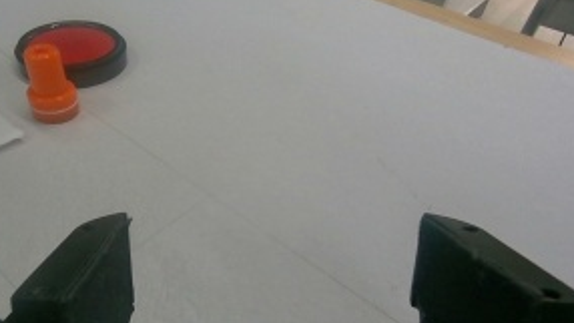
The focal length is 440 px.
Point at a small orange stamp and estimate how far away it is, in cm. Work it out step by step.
Position in the image: (51, 85)
Edge pixels: (34, 42), (60, 120)
Size in pixels = sqrt((60 - 34)^2 + (120 - 42)^2) = 82 px
Actual size ≈ 4.1 cm
Distance from the camera = focal length * actual size / size in pixels = 440 * 4.1 / 82 = 22.0 cm
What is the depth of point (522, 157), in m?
0.249
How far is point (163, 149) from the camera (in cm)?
23.2
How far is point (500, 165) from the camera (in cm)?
24.3
